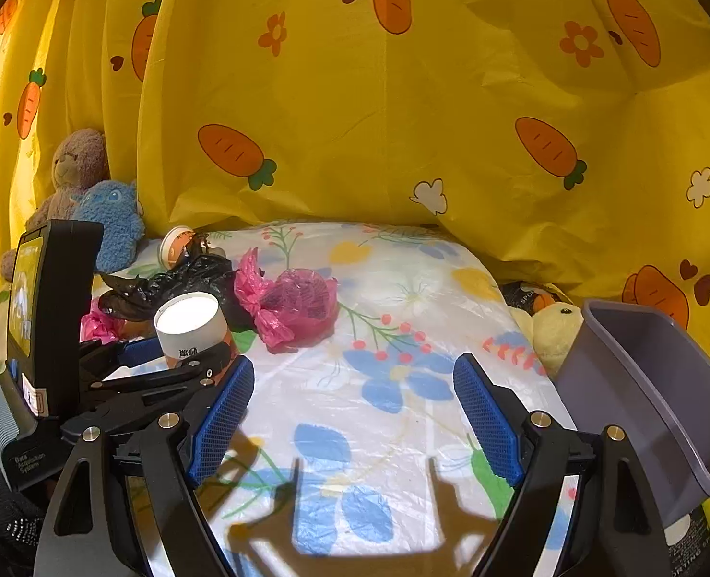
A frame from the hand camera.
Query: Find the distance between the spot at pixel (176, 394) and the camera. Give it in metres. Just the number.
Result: 0.114
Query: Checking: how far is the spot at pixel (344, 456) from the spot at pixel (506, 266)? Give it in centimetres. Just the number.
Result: 46.7
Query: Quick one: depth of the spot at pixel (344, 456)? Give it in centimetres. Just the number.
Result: 18.6
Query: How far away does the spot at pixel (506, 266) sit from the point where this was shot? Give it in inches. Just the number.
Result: 20.1
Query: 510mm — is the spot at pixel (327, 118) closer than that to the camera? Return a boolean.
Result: true
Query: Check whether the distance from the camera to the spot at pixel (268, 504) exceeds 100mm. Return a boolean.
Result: true
